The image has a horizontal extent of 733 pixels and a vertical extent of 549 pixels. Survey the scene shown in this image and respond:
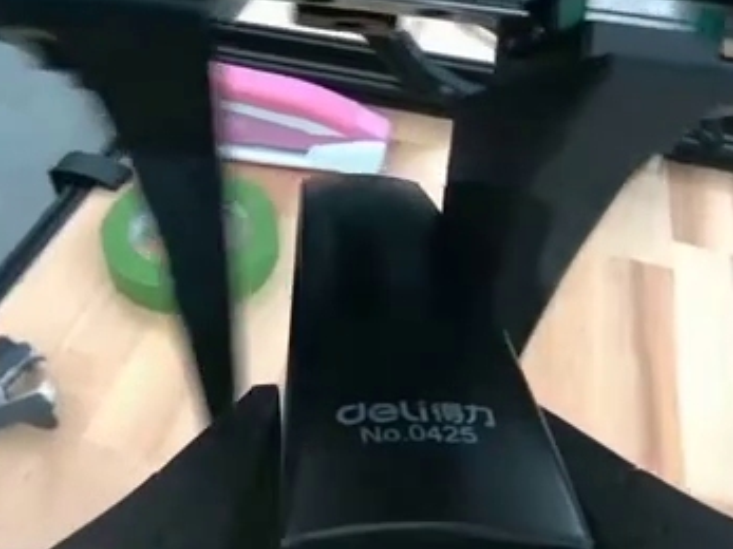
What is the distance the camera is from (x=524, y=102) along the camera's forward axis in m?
0.12

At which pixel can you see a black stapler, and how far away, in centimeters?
(408, 338), 9.4 centimeters

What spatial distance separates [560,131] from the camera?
105 mm

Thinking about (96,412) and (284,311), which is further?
(284,311)

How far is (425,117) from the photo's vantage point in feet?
2.01

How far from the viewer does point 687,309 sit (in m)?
0.47

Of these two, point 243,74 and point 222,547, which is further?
point 243,74

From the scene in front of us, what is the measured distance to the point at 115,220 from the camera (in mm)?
465

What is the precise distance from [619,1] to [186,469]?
0.309 ft

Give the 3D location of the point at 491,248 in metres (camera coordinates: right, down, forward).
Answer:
(0.021, -0.004, 0.118)

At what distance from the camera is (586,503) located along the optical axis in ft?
0.23

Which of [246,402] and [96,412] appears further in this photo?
[96,412]

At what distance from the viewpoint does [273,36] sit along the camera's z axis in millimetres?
666

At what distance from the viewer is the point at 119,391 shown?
39.5 cm

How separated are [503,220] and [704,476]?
337 millimetres

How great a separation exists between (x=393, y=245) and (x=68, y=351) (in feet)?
1.16

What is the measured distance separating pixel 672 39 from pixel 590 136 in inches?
0.74

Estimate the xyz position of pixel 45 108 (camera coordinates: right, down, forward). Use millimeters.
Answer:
(-1029, -531, 2133)
